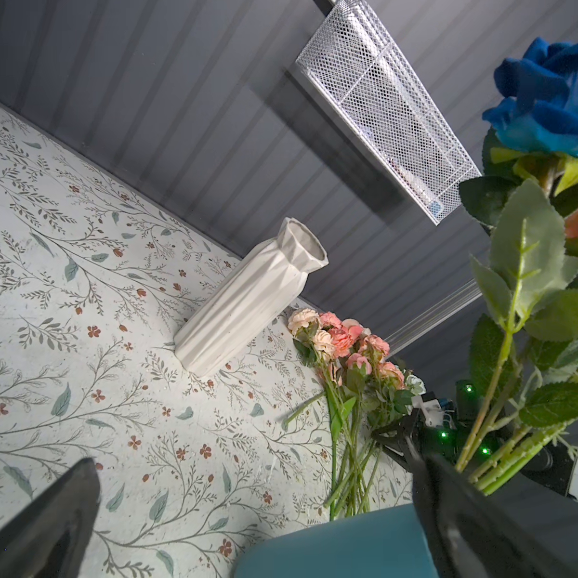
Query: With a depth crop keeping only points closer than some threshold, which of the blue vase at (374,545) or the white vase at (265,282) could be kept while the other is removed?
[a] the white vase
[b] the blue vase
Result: b
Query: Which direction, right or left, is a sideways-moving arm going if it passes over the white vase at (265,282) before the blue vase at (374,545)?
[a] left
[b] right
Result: b
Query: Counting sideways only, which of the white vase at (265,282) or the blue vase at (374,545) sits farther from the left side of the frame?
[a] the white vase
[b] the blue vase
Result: b
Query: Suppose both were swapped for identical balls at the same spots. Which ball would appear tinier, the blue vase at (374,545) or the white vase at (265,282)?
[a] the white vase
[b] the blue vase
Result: a
